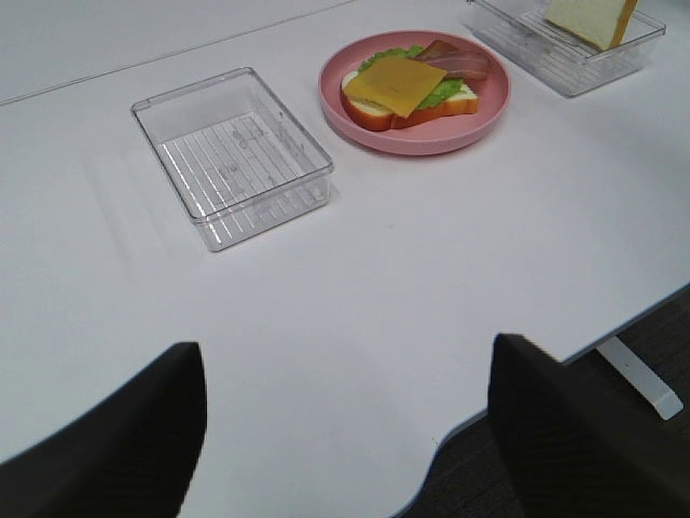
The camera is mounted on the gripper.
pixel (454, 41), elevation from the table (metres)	0.032
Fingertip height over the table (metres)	0.248
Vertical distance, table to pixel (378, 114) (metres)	0.023
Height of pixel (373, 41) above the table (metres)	0.027
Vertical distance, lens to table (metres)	0.360
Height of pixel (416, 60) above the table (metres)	0.033
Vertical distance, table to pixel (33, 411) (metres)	0.000
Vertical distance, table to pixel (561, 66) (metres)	0.028
